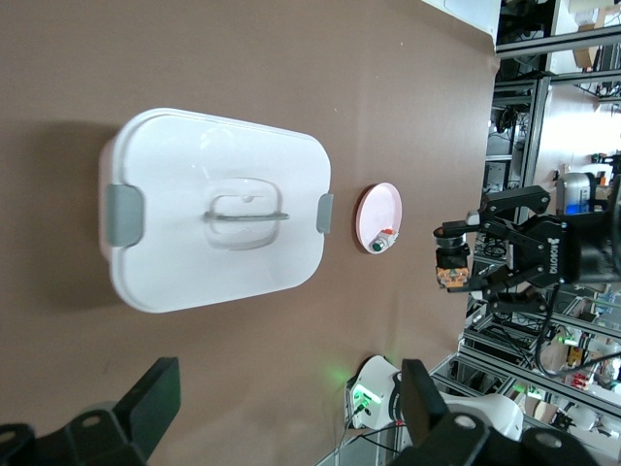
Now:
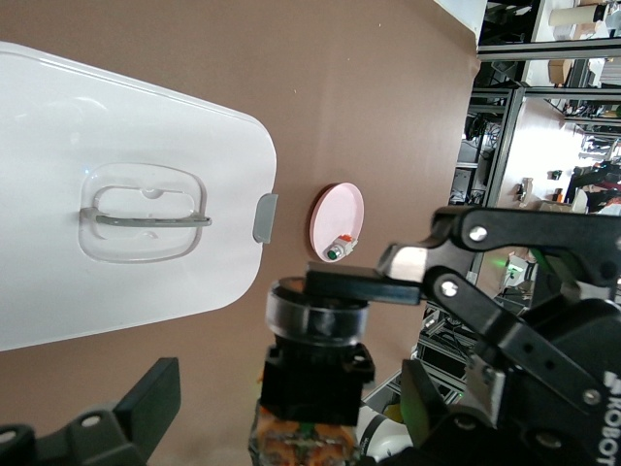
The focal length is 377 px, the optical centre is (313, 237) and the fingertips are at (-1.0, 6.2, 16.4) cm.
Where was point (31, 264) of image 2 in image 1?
[178, 251]
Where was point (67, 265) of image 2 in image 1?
[198, 252]
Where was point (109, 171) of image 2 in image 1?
[220, 185]
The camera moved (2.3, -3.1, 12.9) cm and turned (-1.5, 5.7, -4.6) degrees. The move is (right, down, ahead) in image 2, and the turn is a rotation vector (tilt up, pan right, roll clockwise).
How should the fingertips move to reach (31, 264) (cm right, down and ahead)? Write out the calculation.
Same point in image 1: (178, 251)
Lens distortion: small
Corrected for the turn = (178, 251) rotated by (1.5, -5.7, 4.6) degrees = (134, 229)
Parallax in x = 134 - 31 = 103 px
Pixels from centre = 134 - 313 = -179 px
Depth = (focal length * move right - pixels from centre * move ahead) / parallax = (377 * 2.3 - (-179) * 12.9) / 103 = (867.1 - (-2309.1)) / 103 = 3176.2 / 103 = 30.8 cm
Right of the camera ~ -23.3 cm
Down from the camera ~ 2.3 cm
Offset = (right, down, depth) - fingertips = (-23.3, 2.3, 30.8) - (-1.0, 6.2, 16.4) = (-22.3, -3.9, 14.4) cm
Would the fingertips close on that exact spot? no
